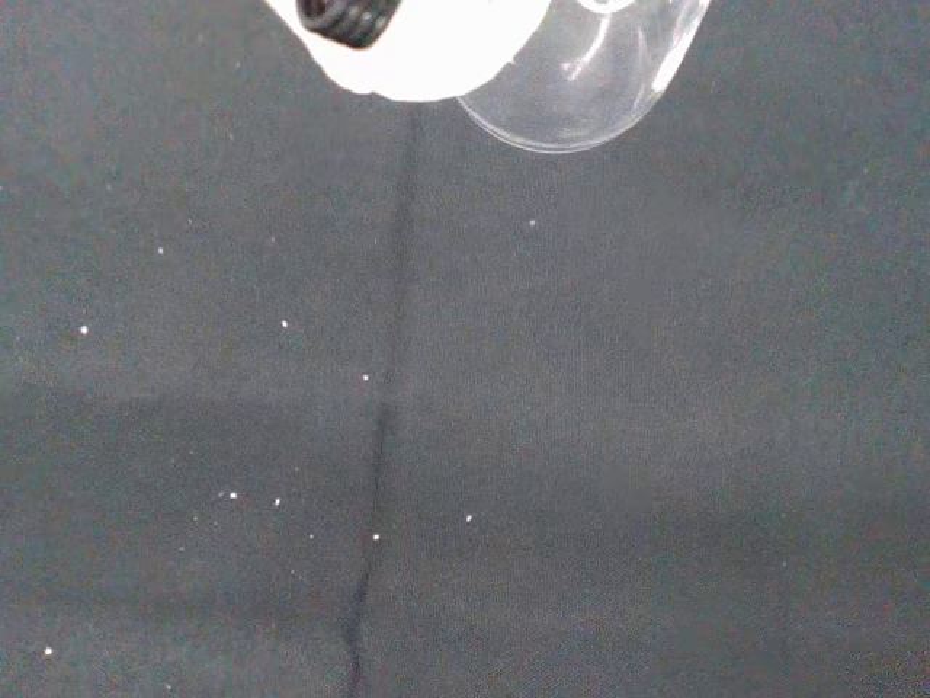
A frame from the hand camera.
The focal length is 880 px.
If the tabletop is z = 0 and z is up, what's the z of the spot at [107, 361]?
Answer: 0.000 m.
